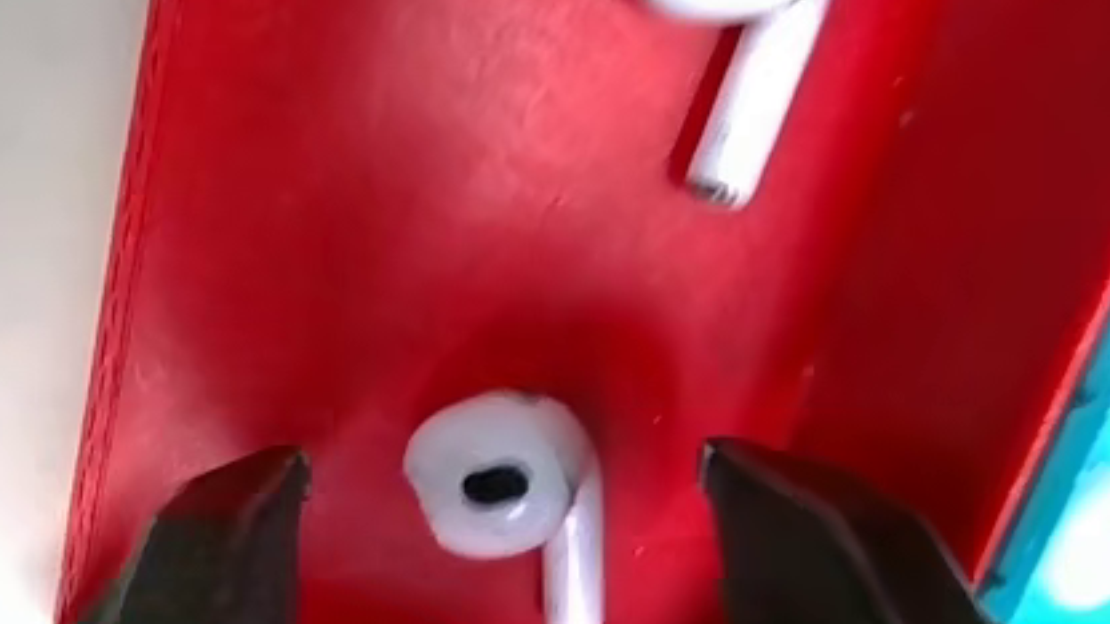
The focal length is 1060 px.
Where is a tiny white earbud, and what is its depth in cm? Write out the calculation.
Location: (500, 465)
Edge pixels: (457, 554), (598, 489)
Span in pixels = √((598 − 457)² + (554 − 489)²) = 155 px
Real span ≈ 1.6 cm
Depth = focal length × real span ÷ span in pixels = 1060 × 1.6 ÷ 155 = 10.9 cm
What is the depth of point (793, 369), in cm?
11.1
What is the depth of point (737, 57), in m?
0.095
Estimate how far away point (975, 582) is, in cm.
8.6
